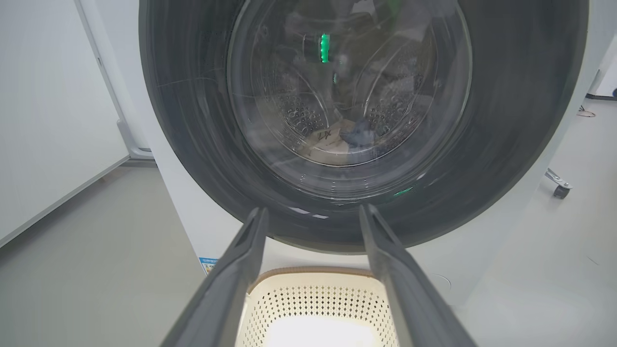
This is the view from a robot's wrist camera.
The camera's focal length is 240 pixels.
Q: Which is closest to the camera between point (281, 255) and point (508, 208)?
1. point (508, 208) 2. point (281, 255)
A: 1.
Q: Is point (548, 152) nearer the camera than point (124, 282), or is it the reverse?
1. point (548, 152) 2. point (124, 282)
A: 1.
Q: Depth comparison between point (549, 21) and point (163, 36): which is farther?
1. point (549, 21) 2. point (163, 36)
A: 2.
